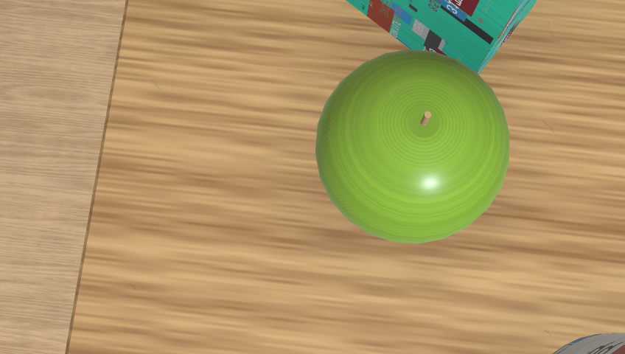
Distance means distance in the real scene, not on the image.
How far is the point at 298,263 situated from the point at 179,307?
0.056 meters

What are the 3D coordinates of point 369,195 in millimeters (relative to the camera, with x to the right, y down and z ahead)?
(22, 7, 294)

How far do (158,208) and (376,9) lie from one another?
0.136m

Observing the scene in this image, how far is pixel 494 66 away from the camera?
369mm

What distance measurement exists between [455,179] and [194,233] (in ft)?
0.417

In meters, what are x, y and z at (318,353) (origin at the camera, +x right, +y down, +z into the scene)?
(0.002, 0.078, 0.341)

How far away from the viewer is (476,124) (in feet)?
0.954

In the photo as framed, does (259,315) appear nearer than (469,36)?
No

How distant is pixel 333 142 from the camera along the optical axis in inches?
11.83

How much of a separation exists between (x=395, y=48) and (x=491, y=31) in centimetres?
7.6

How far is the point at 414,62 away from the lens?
0.300 m

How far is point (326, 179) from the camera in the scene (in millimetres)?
311

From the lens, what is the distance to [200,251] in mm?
351

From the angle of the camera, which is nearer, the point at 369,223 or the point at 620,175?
the point at 369,223

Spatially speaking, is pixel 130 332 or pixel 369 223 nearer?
pixel 369 223

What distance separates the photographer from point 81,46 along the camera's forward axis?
47.53 inches

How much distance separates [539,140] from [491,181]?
75 millimetres

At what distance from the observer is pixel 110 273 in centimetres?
34.8

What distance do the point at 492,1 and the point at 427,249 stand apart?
11.9cm

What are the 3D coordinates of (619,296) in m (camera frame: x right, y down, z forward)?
(0.138, 0.054, 0.347)

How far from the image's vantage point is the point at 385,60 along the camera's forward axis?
306mm
